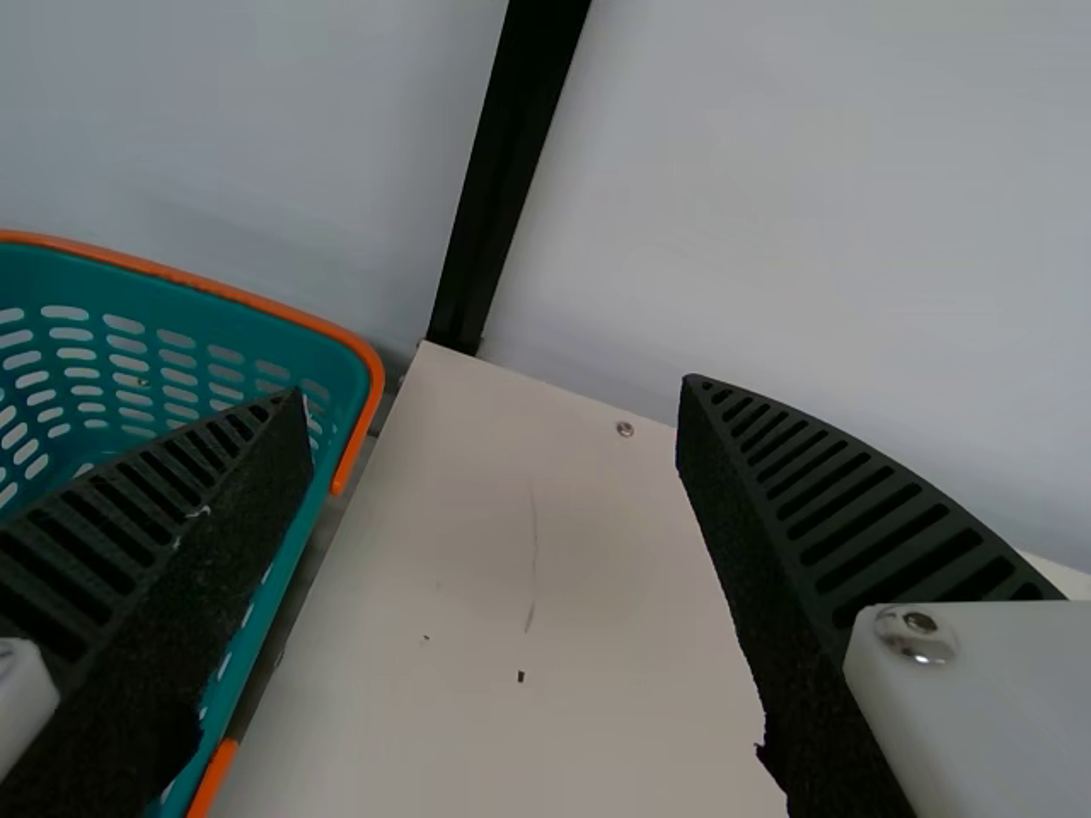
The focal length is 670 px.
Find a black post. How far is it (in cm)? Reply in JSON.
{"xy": [510, 152], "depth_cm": 43.4}
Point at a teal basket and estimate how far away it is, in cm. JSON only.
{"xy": [215, 293], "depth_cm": 46.8}
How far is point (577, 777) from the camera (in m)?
0.376
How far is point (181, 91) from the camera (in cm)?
47.9
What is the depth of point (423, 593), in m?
0.416
